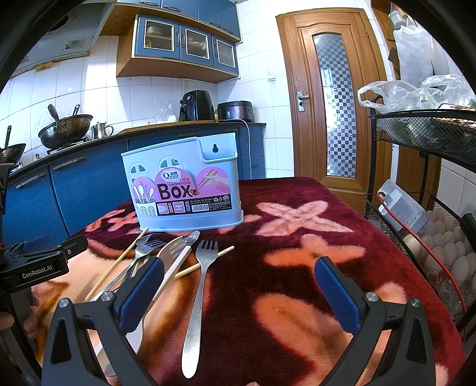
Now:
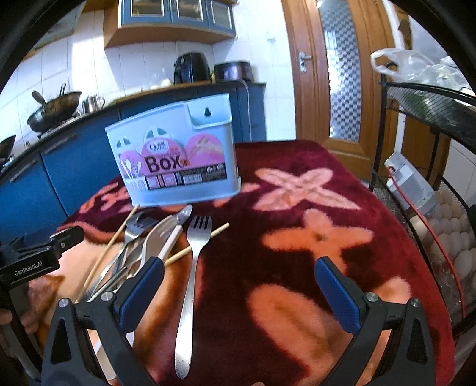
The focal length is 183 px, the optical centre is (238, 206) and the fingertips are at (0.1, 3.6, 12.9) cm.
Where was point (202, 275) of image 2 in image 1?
[210, 287]
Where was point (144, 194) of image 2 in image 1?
[153, 219]
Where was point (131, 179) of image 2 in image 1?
[142, 204]
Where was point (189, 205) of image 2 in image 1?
[196, 231]
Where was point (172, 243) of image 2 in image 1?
[181, 260]
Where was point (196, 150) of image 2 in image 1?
[205, 181]
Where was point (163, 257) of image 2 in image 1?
[173, 271]
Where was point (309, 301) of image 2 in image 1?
[309, 305]
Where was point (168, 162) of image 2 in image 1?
[179, 191]
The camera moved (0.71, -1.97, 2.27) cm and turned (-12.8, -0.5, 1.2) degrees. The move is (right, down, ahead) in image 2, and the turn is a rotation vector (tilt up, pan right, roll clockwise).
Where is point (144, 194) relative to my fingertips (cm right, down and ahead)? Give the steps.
In image 1: (153, 219)
Lens distortion: too large to triangulate
Depth ≈ 26.2 cm
Right of the camera ≈ -14.8 cm
Down from the camera ≈ -1.8 cm
From the fingertips = (right, down, depth) - fingertips = (-14.8, -1.8, 26.2) - (0.1, 3.6, 12.9) = (-14.9, -5.4, 13.3) cm
Between the fingers? no
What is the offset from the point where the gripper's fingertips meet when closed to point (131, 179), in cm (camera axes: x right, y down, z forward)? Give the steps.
In image 1: (142, 204)
Lens distortion: too large to triangulate
Depth ≈ 24.8 cm
Right of the camera ≈ -16.7 cm
Down from the camera ≈ -4.2 cm
From the fingertips = (right, down, depth) - fingertips = (-16.7, -4.2, 24.8) - (0.1, 3.6, 12.9) = (-16.8, -7.8, 11.9) cm
Between the fingers? no
